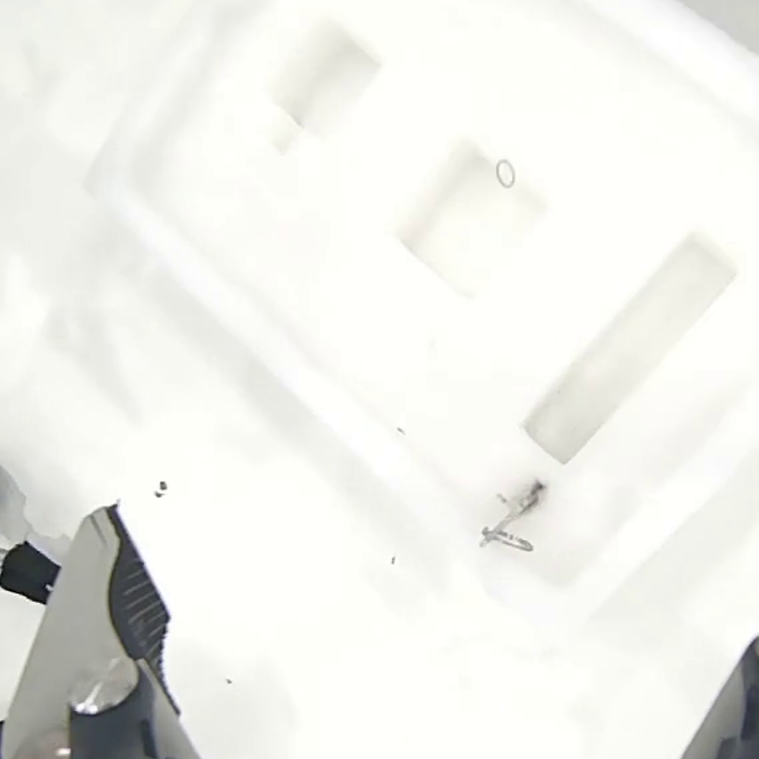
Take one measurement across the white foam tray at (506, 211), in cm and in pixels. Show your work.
Actual size ≈ 20.4 cm
Opposite edges: (307, 402), (669, 0)
Size in the image = √((669 − 307)² + (402 − 0)²) = 541 px
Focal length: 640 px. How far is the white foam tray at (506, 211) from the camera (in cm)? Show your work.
Depth = focal length × actual size ÷ size in the image = 640 × 20.4 ÷ 541 = 24.1 cm
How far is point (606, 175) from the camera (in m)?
0.237
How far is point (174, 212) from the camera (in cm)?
27.9
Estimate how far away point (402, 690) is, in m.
0.298
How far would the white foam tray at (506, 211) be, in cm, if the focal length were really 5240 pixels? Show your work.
Depth = focal length × actual size ÷ size in the image = 5240 × 20.4 ÷ 541 = 197.6 cm
